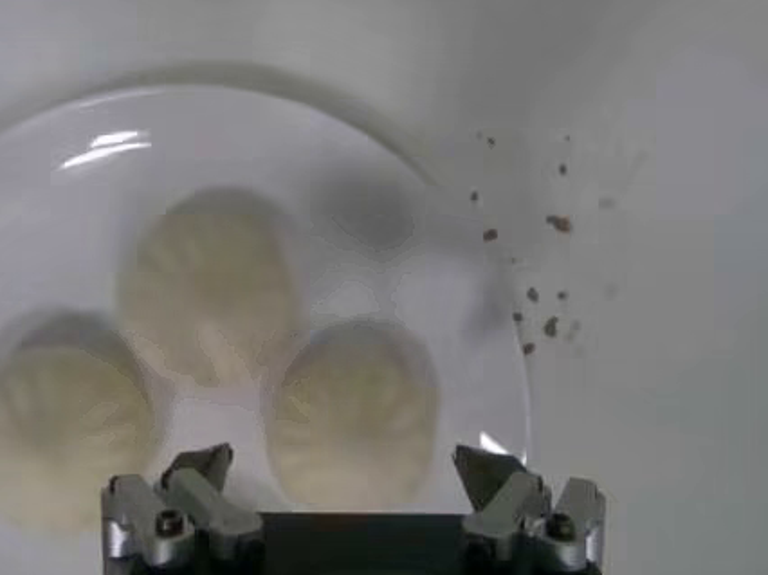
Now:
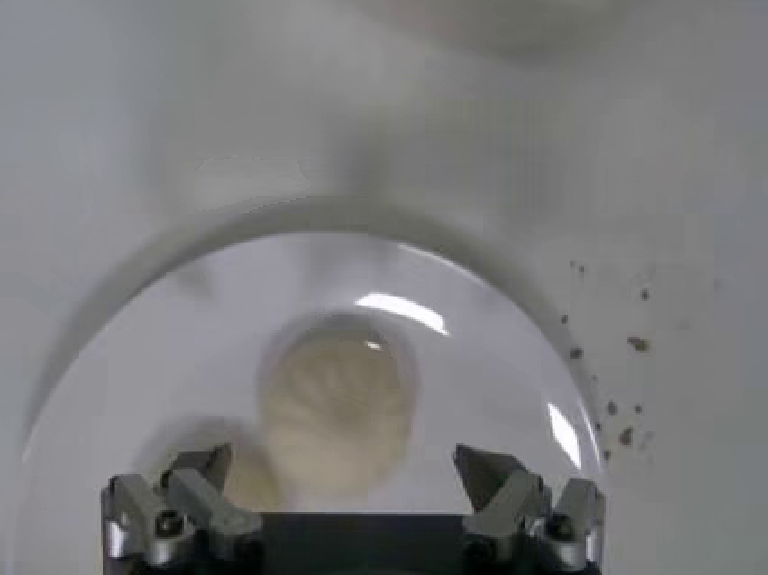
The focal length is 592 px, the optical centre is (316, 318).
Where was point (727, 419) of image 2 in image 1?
[662, 306]
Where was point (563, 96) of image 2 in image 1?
out of view
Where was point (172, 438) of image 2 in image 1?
[14, 340]
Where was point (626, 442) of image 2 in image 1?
[551, 333]
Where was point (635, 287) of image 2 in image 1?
[551, 161]
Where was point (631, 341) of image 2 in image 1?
[551, 220]
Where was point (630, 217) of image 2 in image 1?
[541, 82]
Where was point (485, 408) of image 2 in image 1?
[385, 295]
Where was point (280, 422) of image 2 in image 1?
[136, 311]
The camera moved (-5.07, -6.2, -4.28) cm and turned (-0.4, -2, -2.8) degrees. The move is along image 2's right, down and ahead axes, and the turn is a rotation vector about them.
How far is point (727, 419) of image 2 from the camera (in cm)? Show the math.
In image 1: (662, 306)
Lens distortion: small
With the camera's turn undone = (662, 306) rotated by (0.4, 2, 2.8) degrees = (691, 319)
Parallax in y = 319 - 419 = -100 px
Pixels from centre = 319 - 318 = 1 px
Depth = (focal length * move down - pixels from centre * move ahead) / parallax = (592 * (-6.2) - 1 * (-4.28)) / (-100) = (-3670.4 - (-4.28)) / (-100) = -3666.12 / (-100) = 36.7 cm
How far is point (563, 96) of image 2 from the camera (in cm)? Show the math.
In image 1: out of view, so can't triangulate
Estimated depth ~ 34.5 cm
